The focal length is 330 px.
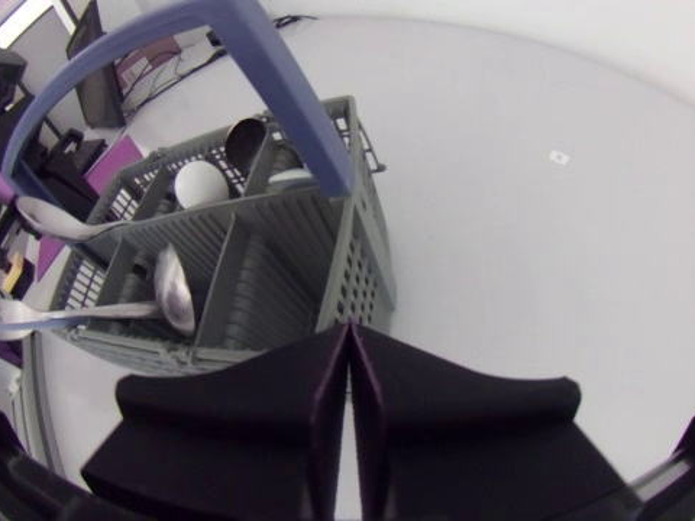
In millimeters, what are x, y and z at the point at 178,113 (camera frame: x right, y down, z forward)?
(-358, -305, 578)

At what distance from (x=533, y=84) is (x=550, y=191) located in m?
0.186

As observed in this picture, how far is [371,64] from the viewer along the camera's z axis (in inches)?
17.16

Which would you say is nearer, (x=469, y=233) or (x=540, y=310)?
(x=540, y=310)

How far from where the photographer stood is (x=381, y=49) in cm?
45.9

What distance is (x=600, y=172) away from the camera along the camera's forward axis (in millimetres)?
228

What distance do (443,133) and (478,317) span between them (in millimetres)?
196

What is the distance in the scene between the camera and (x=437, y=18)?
0.477m

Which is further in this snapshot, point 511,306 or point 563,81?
point 563,81

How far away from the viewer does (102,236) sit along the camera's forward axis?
0.644ft

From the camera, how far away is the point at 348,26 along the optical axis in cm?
57.6

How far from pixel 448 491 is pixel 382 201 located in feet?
0.850

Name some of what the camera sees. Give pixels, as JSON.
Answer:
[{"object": "spoon", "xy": [174, 294]}]

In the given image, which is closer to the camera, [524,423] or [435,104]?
[524,423]

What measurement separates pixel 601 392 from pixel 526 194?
0.168 meters

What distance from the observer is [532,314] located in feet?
0.631

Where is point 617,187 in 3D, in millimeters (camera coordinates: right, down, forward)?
(240, -61, 214)

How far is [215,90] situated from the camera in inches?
22.79
